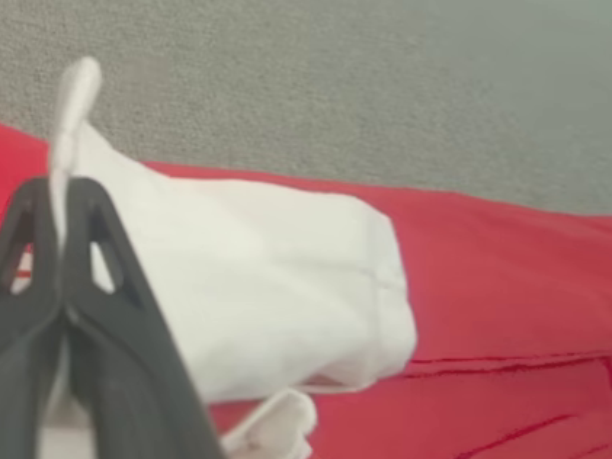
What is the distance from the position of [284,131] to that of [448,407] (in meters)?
0.110

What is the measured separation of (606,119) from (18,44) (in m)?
0.416

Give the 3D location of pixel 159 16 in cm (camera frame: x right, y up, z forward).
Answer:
(-5.6, 8.6, 27.6)

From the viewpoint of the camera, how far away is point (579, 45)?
575mm

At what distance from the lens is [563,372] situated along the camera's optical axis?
0.304 meters

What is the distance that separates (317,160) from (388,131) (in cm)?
5.5

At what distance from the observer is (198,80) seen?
0.268 m

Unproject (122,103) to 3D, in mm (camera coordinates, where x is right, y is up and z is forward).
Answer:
(-60, 43, 236)

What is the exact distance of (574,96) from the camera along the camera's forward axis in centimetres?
51.7

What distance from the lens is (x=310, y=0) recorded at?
0.365 meters

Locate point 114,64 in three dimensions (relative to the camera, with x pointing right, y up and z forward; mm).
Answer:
(-65, 59, 243)

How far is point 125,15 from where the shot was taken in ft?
0.862

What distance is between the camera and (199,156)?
0.246m

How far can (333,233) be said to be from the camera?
182 millimetres

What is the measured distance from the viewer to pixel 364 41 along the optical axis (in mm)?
370

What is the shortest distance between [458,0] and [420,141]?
193 mm
